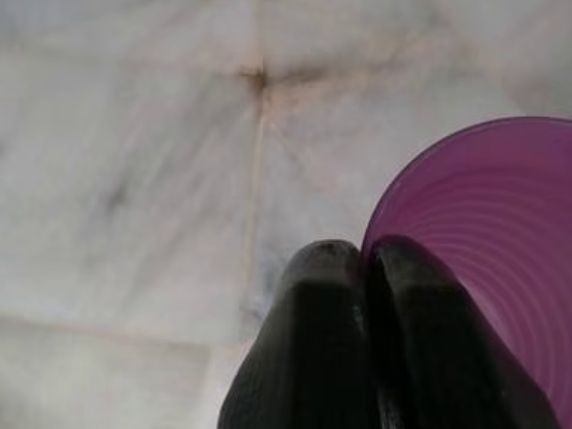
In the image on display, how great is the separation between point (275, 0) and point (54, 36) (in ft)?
0.936

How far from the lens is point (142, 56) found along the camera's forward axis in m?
0.755

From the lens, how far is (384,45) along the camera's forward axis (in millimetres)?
715

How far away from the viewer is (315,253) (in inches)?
3.42

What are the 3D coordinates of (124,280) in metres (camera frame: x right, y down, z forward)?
(-0.184, 0.075, 0.700)

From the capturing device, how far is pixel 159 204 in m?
0.712

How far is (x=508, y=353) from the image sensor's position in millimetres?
67

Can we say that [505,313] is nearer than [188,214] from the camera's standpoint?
Yes

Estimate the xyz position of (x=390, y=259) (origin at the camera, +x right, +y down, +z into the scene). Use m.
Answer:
(0.015, 0.006, 0.083)

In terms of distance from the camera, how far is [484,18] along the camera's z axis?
0.724m

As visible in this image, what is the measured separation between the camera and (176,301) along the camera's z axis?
690mm

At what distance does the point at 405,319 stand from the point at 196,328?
63.6 cm

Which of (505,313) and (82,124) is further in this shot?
(82,124)

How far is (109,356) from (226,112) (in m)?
0.309

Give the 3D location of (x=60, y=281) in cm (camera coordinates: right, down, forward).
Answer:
(-25.9, 7.8, 70.8)

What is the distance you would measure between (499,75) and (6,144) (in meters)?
0.607

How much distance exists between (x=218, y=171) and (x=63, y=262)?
209 millimetres

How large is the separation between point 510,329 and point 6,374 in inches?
26.82

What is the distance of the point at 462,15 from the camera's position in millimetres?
722

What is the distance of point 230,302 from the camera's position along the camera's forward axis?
26.95 inches

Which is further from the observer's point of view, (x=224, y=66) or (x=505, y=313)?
(x=224, y=66)
